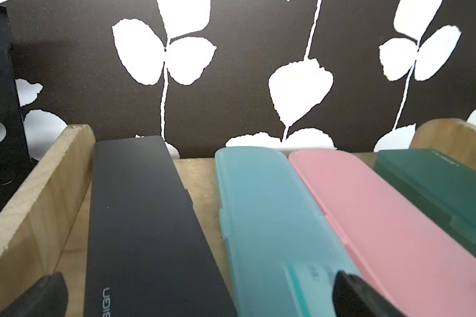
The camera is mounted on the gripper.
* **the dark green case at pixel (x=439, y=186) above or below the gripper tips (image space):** above
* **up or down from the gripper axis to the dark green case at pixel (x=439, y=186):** down
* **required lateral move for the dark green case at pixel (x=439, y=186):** right
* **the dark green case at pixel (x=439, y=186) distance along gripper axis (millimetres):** 118
